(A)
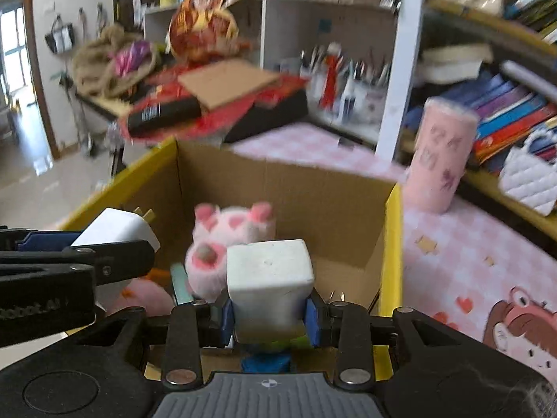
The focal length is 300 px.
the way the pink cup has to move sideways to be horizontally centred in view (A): left.
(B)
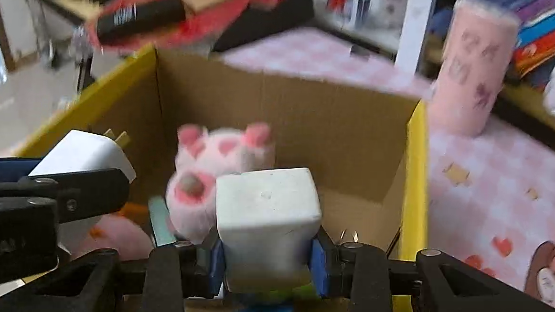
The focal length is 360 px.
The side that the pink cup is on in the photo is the right.
